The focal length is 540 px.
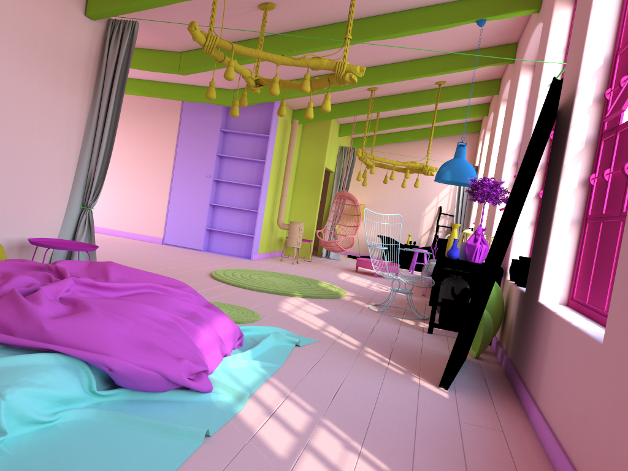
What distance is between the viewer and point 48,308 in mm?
2723

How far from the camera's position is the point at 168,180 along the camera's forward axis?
1048 cm

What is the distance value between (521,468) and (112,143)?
491cm

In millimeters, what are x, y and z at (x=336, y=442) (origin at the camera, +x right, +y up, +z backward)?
(109, -976, -2646)

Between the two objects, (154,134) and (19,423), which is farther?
(154,134)

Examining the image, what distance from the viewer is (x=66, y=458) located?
2.10m

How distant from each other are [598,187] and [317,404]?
235 cm

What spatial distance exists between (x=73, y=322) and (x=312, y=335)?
8.20 feet

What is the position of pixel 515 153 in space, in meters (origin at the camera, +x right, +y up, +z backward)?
(2.79, 1.22, -7.53)

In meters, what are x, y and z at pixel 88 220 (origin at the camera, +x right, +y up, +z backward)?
(-2.39, 0.23, -5.77)

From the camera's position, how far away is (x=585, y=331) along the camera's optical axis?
2.75 m

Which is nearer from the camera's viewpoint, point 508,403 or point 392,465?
point 392,465

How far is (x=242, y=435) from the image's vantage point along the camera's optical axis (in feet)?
8.41

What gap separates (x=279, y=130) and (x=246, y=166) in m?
0.94

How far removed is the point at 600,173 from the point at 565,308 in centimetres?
93

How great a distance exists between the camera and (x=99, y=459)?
2.13 metres

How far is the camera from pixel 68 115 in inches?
213

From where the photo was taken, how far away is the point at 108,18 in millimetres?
5771

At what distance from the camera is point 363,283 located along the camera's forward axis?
9.28m

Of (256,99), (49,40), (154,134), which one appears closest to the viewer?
(49,40)

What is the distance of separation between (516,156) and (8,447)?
7.00 metres

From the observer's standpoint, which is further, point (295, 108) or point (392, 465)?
point (295, 108)

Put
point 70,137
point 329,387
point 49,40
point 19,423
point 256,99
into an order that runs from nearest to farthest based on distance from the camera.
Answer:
point 19,423
point 329,387
point 49,40
point 70,137
point 256,99
